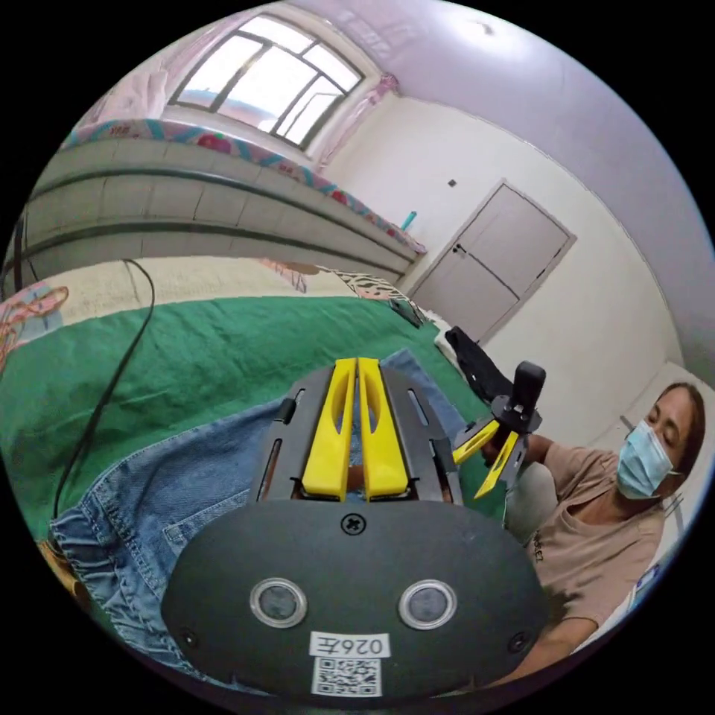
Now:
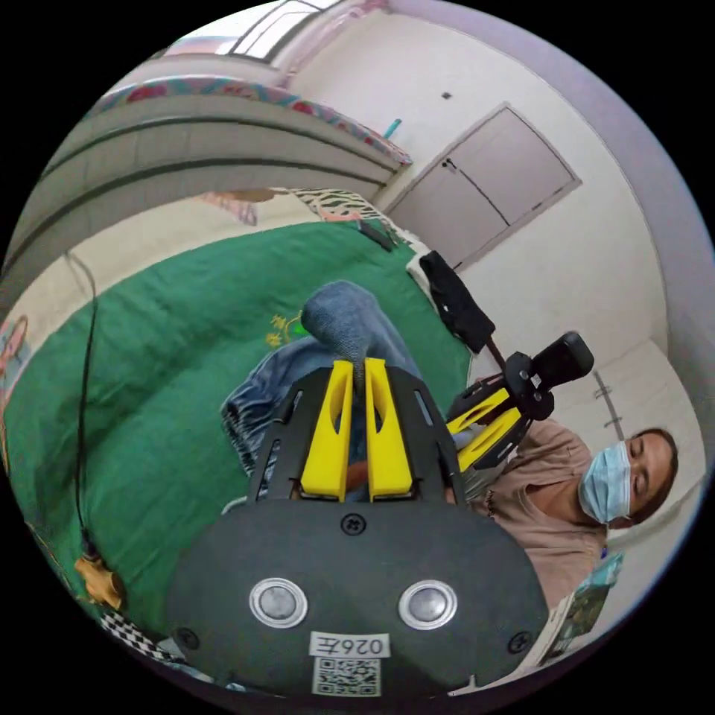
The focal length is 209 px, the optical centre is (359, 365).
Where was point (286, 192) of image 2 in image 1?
[328, 270]
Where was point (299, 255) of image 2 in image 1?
[345, 321]
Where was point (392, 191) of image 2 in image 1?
[410, 279]
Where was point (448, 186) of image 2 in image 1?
[460, 270]
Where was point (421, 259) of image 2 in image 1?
[447, 333]
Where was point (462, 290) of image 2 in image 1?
[486, 360]
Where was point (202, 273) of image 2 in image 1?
[261, 317]
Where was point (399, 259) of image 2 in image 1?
[427, 334]
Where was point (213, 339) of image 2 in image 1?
[267, 377]
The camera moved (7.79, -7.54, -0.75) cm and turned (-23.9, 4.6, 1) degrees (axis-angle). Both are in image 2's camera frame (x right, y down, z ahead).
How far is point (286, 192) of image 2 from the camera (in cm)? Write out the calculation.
Match in image 1: (328, 270)
Lens distortion: too large to triangulate
Estimated depth ~ 69.8 cm
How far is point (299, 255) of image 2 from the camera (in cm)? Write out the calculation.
Match in image 1: (345, 321)
Lens distortion: too large to triangulate
Estimated depth ~ 55.9 cm
